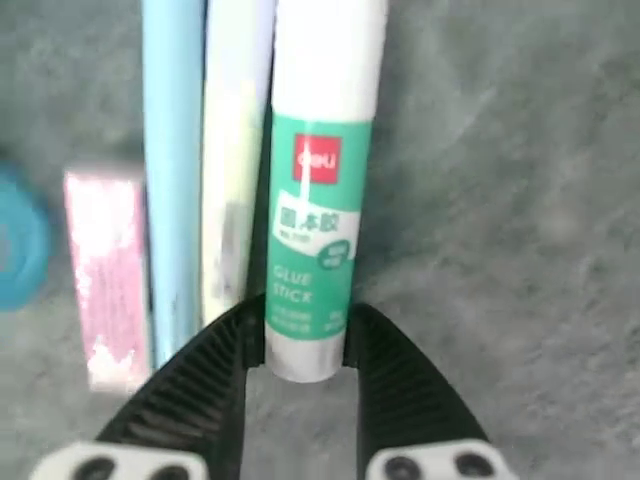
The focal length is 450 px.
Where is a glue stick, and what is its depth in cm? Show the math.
Position in the image: (314, 200)
Edges: (269, 186), (362, 192)
Size in pixels = √((362 - 269)² + (192 - 186)²) = 93 px
True size ≈ 1.9 cm
Depth = focal length × true size / size in pixels = 450 × 1.9 / 93 = 9.2 cm
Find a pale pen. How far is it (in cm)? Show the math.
Position in the image: (232, 179)
Edges: (203, 159), (258, 163)
Size in pixels = √((258 - 203)² + (163 - 159)²) = 55 px
True size ≈ 1.2 cm
Depth = focal length × true size / size in pixels = 450 × 1.2 / 55 = 9.8 cm
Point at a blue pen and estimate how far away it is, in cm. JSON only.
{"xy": [172, 151], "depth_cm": 9.9}
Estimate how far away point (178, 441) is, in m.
0.080
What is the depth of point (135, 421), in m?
0.084
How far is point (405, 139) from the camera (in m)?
0.103
